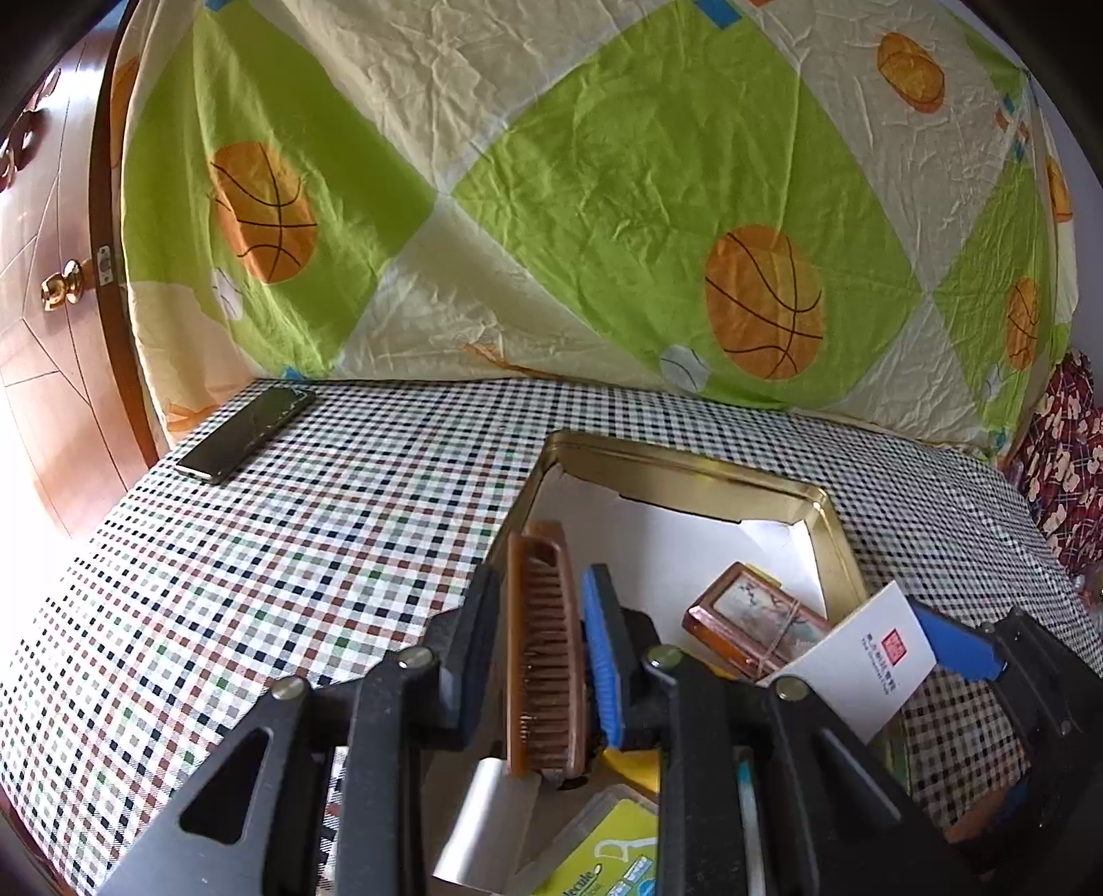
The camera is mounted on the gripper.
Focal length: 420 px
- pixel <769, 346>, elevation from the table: 0.088 metres.
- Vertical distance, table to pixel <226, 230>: 0.196 metres.
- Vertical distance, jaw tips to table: 0.083 metres.
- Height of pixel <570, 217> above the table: 0.181 metres.
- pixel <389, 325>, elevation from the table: 0.069 metres.
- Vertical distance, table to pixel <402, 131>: 0.265 metres.
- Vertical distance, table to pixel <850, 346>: 0.111 metres.
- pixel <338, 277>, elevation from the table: 0.122 metres.
